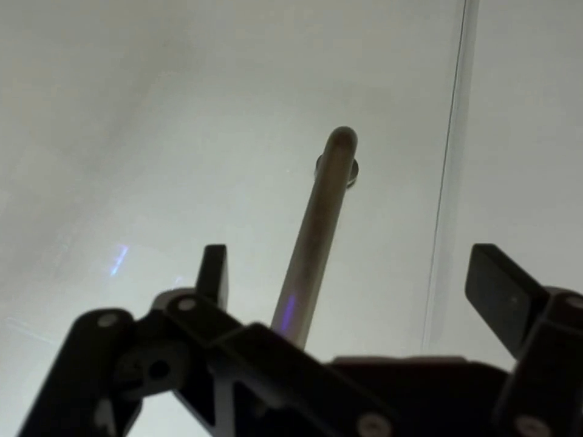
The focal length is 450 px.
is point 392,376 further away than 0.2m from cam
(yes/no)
No.
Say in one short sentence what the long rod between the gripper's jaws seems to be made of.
It seems to be made of metal.
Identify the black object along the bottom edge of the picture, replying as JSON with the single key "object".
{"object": "robot gripper"}
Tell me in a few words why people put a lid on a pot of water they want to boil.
To heat it faster
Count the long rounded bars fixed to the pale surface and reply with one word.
One
